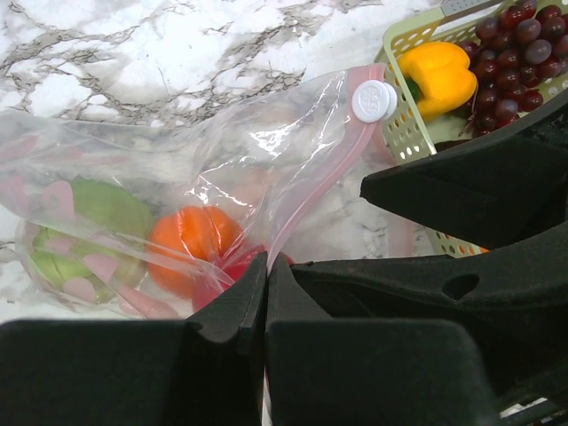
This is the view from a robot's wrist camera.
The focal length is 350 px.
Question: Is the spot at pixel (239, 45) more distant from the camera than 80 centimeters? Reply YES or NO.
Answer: NO

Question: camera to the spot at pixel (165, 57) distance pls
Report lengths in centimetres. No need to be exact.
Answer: 35

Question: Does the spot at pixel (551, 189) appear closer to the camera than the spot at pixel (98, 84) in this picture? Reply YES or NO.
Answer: YES

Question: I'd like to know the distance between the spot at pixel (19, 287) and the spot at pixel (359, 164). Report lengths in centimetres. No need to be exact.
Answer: 35

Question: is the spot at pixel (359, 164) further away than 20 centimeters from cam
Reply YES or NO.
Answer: YES

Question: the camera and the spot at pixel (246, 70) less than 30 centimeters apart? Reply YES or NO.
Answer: NO

